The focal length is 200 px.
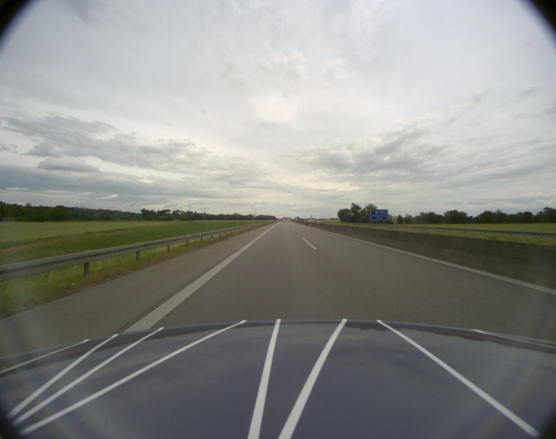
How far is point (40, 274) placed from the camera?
4.27 metres

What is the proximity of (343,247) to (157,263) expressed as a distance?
8788 mm

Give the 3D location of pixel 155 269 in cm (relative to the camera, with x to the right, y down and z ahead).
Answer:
(-431, 169, 684)

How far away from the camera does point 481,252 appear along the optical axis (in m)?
5.66

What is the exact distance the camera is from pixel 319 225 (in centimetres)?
3095

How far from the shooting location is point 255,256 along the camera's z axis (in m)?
8.96

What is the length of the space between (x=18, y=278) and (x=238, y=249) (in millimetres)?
7558

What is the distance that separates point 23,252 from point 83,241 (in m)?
10.2

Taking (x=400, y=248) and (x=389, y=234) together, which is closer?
(x=400, y=248)

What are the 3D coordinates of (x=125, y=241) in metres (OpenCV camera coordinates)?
(-23.11, 3.03, 29.40)

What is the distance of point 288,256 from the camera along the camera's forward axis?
856cm

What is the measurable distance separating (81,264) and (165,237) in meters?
37.1

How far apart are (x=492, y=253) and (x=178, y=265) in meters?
9.92

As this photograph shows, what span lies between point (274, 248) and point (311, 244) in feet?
8.43

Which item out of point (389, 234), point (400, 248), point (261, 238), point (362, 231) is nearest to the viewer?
point (400, 248)

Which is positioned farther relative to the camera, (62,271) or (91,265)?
(91,265)

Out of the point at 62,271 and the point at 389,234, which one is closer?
the point at 62,271

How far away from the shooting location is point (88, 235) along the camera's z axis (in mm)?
34425

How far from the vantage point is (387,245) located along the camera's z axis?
1028 cm

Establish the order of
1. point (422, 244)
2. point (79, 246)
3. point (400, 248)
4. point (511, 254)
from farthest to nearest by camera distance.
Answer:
point (79, 246)
point (400, 248)
point (422, 244)
point (511, 254)

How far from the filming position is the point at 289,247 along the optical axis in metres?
11.0

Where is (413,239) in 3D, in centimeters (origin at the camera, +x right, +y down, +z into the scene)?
(587, 78, 853)

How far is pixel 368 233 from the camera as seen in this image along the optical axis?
1301 centimetres
